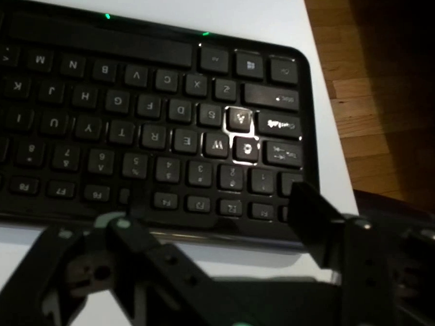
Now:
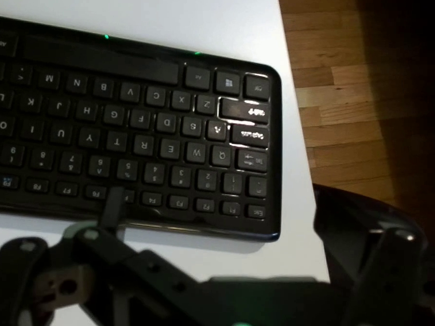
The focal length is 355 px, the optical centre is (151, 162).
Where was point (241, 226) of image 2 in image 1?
[275, 232]
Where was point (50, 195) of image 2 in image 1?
[40, 198]
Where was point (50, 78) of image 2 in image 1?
[41, 59]
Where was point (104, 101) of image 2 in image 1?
[106, 85]
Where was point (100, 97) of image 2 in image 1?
[100, 81]
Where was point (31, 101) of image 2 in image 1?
[17, 85]
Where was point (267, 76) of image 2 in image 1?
[293, 59]
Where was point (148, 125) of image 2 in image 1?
[158, 113]
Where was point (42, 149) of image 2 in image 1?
[31, 141]
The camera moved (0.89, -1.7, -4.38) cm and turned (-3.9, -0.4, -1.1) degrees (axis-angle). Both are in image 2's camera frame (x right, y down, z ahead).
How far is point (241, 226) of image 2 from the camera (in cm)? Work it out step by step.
Match in image 1: (275, 232)
Lens distortion: small
Without the rotation = (275, 232) rotated by (3.9, 0.4, 1.1) degrees = (275, 210)
Parallax in x = 275 - 241 = 34 px
Pixels from centre = 275 - 151 = 124 px
Depth = (focal length * move right - pixels from centre * move ahead) / parallax = (355 * 0.89 - 124 * (-4.38)) / 34 = (315.95 - (-543.12)) / 34 = 859.07 / 34 = 25.3 cm
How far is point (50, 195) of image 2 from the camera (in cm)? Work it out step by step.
Match in image 1: (40, 198)
Lens distortion: small
Without the rotation = (40, 198) rotated by (3.9, 0.4, 1.1) degrees = (43, 172)
Parallax in y = 172 - 195 = -23 px
Pixels from centre = 172 - 162 = 10 px
Depth = (focal length * move down - pixels from centre * move ahead) / parallax = (355 * (-1.7) - 10 * (-4.38)) / (-23) = (-603.5 - (-43.8)) / (-23) = -559.7 / (-23) = 24.3 cm
